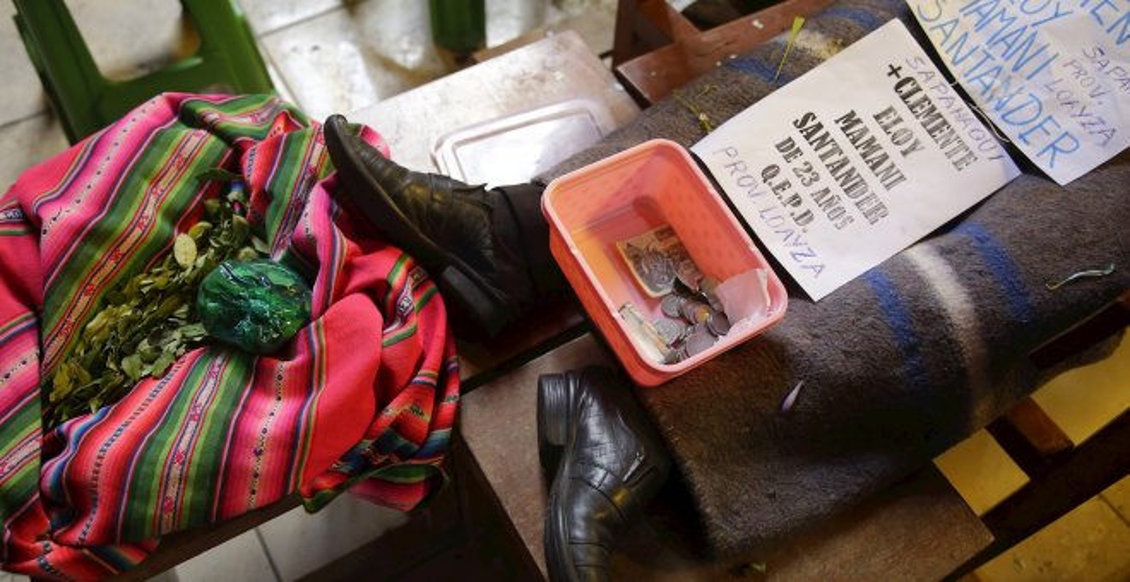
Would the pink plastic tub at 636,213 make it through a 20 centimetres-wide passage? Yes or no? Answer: Yes.
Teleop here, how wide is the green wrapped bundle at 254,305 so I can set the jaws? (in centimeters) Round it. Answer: 10 centimetres.
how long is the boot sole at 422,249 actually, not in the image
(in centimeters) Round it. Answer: 26 centimetres.
